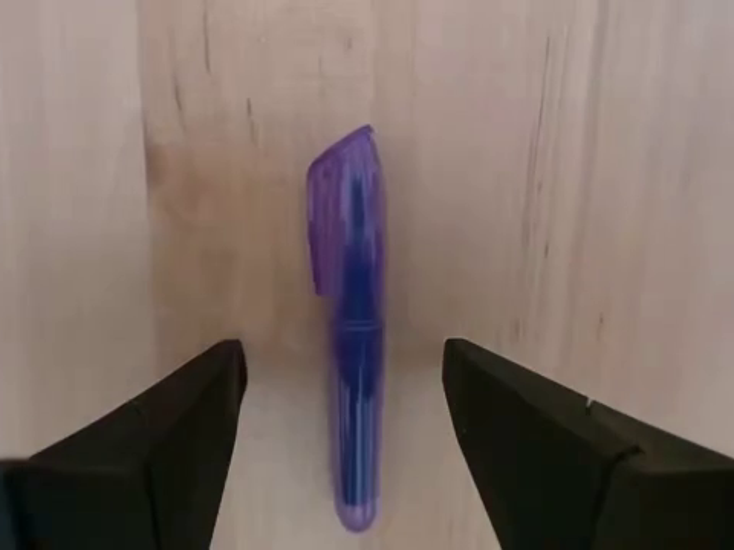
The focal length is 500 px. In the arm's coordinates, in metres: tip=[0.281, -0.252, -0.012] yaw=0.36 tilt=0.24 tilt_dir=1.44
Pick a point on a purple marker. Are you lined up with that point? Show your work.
Purple marker: pixel (352, 330)
Going straight down, the gripper lands at: (346, 366)
Gap right in the picture ≈ -0.002 m
Gap up in the picture ≈ 0.011 m
Picture right, in the arm's axes = (cos(yaw), sin(yaw)) = (cos(0.36), sin(0.36)) = (0.936, 0.352)
Picture up, in the arm's axes = (-sin(yaw), cos(yaw)) = (-0.352, 0.936)
Move = gap right × picture right + gap up × picture up = -0.002 × (0.936, 0.352) + 0.011 × (-0.352, 0.936) = (-0.006, 0.010) m
New position = tip + move = (0.281, -0.252) + (-0.006, 0.010) = (0.275, -0.242) m
Distance to move = √((-0.006)² + 0.010²) = 0.012 m
Lined up (within 0.02 m)? 0.012 < 0.02, so yes
